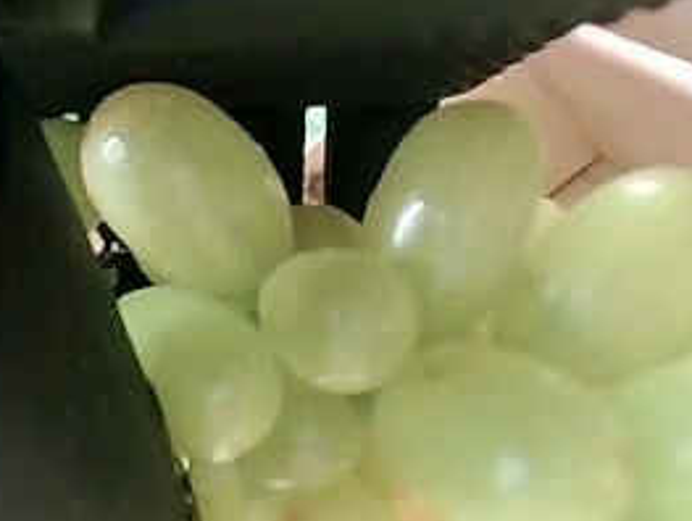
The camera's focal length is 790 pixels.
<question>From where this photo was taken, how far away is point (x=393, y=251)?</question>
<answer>10 centimetres.</answer>
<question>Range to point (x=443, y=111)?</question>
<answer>Somewhere near 10 centimetres.</answer>
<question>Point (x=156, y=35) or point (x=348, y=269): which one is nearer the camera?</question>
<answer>The closer one is point (x=156, y=35).</answer>
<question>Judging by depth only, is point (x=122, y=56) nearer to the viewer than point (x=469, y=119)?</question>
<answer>yes</answer>
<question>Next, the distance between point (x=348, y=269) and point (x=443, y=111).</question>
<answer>My estimate is 2 centimetres.</answer>
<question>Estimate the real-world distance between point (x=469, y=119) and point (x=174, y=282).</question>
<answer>4 centimetres or so.</answer>
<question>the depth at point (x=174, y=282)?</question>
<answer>Looks like 9 centimetres.</answer>
